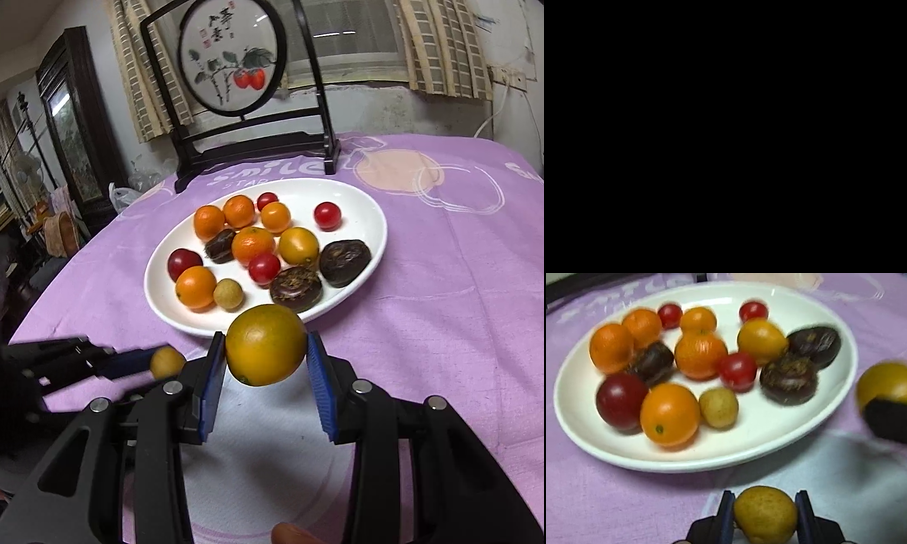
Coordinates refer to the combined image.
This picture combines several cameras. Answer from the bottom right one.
> How wide should I open the fingers to get around the small yellow-brown fruit at (764, 521)?
A: 0.2 inches B: 0.5 inches C: 1.0 inches
C
> Please tell me the depth of the small yellow-brown fruit at (764, 521) as seen from the camera.
A: 20.4 inches B: 11.8 inches C: 6.8 inches D: 4.0 inches
D
> So how far is the small yellow-brown fruit at (764, 521) from the white plate at (598, 432)?
A: 5.3 inches B: 3.2 inches
A
